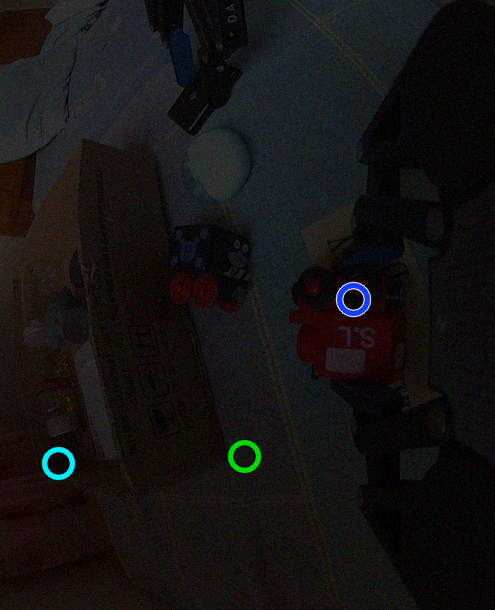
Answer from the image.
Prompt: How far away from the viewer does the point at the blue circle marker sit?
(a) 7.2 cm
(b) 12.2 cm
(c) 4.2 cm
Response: b

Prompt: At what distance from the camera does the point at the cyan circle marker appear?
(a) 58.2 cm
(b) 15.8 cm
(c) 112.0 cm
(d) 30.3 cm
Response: d

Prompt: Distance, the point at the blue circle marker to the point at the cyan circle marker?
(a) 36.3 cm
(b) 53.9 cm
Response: a

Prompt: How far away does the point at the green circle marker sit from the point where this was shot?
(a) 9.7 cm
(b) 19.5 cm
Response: b

